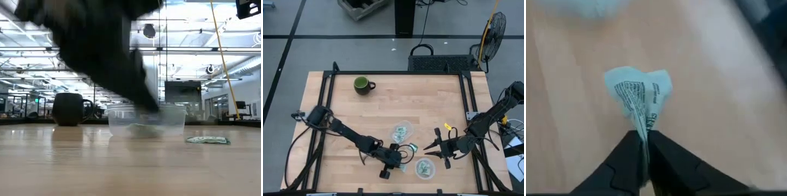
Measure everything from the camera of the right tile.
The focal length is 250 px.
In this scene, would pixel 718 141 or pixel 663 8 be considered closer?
pixel 718 141

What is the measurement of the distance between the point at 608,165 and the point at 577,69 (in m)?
0.09

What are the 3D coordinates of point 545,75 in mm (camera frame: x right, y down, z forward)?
(-66, -14, 138)

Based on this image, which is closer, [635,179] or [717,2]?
[635,179]

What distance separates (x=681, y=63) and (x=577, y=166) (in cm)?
9.6

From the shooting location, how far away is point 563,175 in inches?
4.74

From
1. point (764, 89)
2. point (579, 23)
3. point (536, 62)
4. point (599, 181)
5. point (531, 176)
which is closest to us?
point (599, 181)

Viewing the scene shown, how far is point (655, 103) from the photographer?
0.382 feet

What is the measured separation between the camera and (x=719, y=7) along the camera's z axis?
20.5 cm

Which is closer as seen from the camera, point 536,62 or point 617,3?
point 536,62

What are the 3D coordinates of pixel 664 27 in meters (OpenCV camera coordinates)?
(0.005, -0.051, 0.180)

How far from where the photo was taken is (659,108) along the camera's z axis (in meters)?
0.12

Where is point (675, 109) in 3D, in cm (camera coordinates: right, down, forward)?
(1.1, 0.7, 15.5)

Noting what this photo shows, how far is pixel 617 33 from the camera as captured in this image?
0.17 meters

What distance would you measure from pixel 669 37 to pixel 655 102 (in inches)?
3.01

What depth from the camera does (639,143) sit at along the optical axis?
92 mm

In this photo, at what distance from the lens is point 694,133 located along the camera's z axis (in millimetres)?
153

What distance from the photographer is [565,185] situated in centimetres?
11.9

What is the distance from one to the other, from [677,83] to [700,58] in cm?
2.8

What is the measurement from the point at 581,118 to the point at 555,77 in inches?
1.19

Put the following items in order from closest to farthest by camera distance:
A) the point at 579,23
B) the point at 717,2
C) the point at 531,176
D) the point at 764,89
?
the point at 531,176
the point at 579,23
the point at 764,89
the point at 717,2

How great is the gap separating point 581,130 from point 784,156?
126 millimetres

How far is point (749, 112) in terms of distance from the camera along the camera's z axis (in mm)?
171
